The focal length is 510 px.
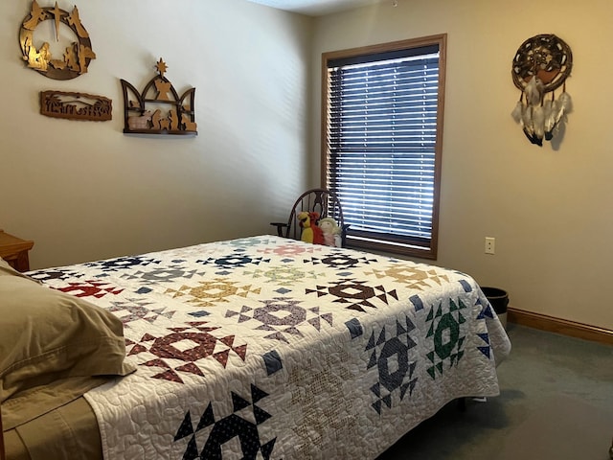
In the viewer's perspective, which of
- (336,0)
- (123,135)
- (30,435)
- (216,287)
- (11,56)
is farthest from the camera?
(336,0)

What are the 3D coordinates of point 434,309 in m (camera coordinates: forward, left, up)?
(1.96, -0.50, -0.31)

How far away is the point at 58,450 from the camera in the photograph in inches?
40.6

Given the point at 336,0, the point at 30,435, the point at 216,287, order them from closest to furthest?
the point at 30,435 → the point at 216,287 → the point at 336,0

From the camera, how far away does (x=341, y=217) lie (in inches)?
162

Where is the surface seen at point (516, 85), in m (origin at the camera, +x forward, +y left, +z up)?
(3.19, -1.32, 0.90)

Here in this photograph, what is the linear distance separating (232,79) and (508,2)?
6.33ft

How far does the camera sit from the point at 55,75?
2846 mm

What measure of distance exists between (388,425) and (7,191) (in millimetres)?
2325

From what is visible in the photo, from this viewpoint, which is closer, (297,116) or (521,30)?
(521,30)

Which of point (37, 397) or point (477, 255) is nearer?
point (37, 397)

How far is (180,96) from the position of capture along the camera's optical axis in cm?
346

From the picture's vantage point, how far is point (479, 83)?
133 inches

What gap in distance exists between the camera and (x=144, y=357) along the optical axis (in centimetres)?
135

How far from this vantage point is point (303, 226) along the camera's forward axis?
3.90m

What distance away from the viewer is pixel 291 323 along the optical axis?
161 centimetres

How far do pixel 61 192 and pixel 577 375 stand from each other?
3.02 m

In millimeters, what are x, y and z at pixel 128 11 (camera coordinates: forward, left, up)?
(3119, 1092, 1339)

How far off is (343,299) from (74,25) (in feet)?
7.46

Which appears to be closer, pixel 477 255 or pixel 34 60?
pixel 34 60

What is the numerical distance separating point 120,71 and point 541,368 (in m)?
2.98

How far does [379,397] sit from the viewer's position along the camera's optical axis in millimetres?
1731

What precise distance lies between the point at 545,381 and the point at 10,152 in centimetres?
306
